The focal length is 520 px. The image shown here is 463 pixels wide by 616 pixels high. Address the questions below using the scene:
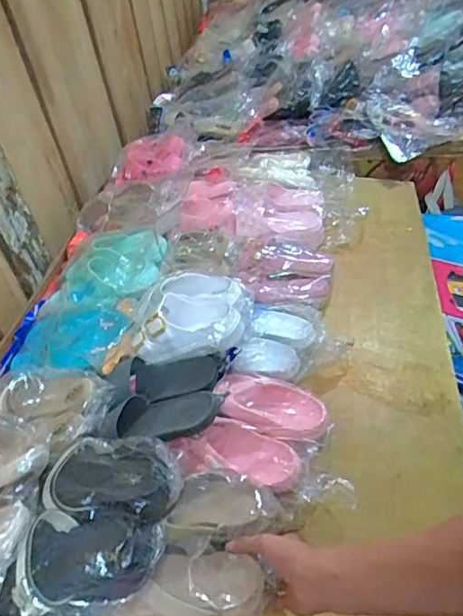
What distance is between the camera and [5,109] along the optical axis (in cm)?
107.9

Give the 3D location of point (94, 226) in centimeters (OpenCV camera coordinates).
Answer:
(-32.0, -19.1, 120.1)

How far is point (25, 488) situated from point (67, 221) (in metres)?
0.82

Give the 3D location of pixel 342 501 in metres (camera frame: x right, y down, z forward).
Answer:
(0.148, 0.257, 0.695)

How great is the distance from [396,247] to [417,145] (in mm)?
391

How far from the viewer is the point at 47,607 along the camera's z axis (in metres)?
0.59

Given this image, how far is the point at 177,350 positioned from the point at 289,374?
194 millimetres

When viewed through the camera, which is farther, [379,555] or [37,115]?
[37,115]

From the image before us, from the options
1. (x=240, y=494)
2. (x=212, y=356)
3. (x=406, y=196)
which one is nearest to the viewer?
(x=240, y=494)

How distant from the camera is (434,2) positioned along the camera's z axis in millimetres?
2280

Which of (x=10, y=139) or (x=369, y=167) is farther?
(x=369, y=167)

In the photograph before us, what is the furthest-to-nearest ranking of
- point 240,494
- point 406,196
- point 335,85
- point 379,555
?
1. point 335,85
2. point 406,196
3. point 240,494
4. point 379,555

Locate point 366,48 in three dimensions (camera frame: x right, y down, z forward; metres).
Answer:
(0.456, -0.877, 1.706)

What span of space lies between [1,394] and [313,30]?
1.53 metres

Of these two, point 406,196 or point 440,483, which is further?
point 406,196

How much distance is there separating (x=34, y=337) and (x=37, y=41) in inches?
26.65

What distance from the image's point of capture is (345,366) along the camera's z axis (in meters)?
0.91

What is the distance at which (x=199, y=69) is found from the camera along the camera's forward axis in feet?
5.75

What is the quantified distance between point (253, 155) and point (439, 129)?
0.52m

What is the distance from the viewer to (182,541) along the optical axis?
0.69 m

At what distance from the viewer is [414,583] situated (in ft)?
1.50

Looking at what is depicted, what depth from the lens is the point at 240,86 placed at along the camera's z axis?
1.51m

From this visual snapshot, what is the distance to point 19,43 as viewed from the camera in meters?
1.08
